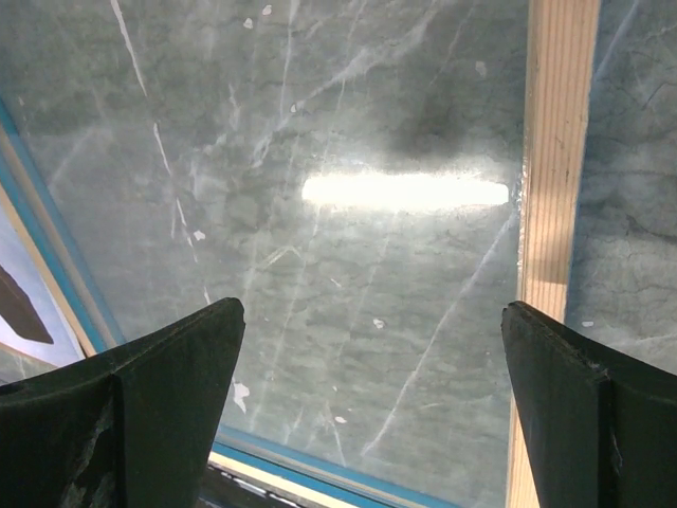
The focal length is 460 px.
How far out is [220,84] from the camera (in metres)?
0.204

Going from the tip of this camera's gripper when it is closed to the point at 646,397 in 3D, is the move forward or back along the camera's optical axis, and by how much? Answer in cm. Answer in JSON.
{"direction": "back", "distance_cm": 8.5}

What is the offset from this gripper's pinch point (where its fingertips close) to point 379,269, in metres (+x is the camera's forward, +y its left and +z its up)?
(0.065, -0.008, 0.011)

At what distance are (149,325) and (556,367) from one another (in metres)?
0.310

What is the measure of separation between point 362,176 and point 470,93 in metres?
0.057

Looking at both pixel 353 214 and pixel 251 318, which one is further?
pixel 251 318

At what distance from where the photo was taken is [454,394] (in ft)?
0.762

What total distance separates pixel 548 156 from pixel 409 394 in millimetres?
158

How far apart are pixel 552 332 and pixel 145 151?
0.730 feet

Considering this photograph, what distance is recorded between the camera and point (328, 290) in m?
0.238

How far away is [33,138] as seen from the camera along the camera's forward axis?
29.4cm

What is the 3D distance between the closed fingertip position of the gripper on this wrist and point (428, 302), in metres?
0.068

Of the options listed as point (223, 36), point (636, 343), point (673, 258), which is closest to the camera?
point (673, 258)

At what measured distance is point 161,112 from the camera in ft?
0.756

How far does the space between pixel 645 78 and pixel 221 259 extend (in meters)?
0.217

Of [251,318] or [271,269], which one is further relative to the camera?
[251,318]

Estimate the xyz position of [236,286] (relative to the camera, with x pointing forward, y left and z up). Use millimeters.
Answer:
(273, 58, -19)

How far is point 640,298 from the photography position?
15.9cm

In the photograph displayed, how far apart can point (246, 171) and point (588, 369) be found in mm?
178

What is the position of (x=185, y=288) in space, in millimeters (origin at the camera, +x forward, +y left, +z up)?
(300, 95, -22)

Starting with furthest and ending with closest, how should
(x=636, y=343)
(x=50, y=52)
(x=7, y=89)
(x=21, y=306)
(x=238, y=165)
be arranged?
(x=21, y=306) → (x=7, y=89) → (x=50, y=52) → (x=238, y=165) → (x=636, y=343)

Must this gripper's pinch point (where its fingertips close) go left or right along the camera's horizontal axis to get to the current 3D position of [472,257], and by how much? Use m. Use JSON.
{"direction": "right", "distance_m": 0.045}

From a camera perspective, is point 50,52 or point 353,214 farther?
point 50,52

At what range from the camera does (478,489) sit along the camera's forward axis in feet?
0.864

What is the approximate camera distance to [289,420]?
1.062 ft

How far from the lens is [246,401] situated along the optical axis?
33.8cm

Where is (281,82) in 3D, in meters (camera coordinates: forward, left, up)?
(0.189, 0.022, 0.069)
